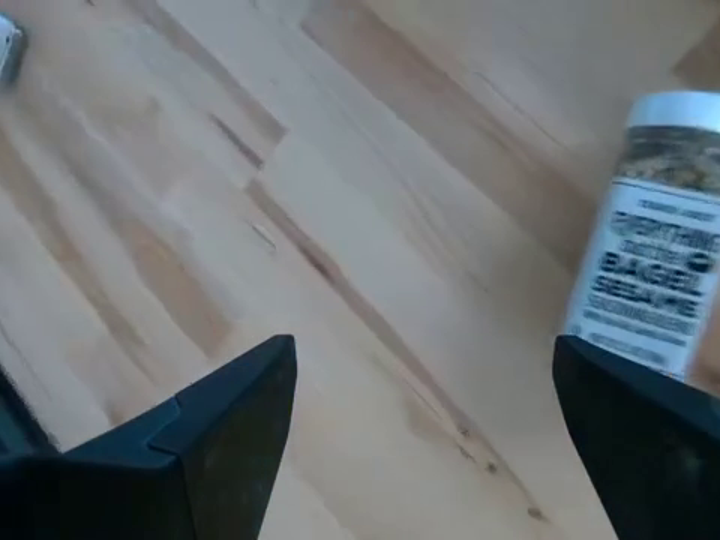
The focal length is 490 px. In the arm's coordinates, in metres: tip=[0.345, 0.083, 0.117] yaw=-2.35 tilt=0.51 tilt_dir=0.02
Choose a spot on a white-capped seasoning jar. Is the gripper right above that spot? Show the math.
White-capped seasoning jar: pixel (672, 239)
Spot straight below the gripper: (504, 307)
Gap right in the image ≈ 0.062 m
Gap up in the image ≈ 0.029 m
Image right, in the arm's axes = (cos(yaw), sin(yaw)) = (cos(-2.35), sin(-2.35)) = (-0.703, -0.711)
Image up, in the arm's axes = (-sin(yaw), cos(yaw)) = (0.711, -0.703)
Move = gap right · image right + gap up · image up = 0.062 · (-0.703, -0.711) + 0.029 · (0.711, -0.703) = (-0.023, -0.064) m
Goal = tip + move = (0.345, 0.083) + (-0.023, -0.064) = (0.322, 0.019) m
Length of the move = √((-0.023)² + (-0.064)²) = 0.068 m
Lined up (within 0.02 m)? 0.068 ≥ 0.02, so no
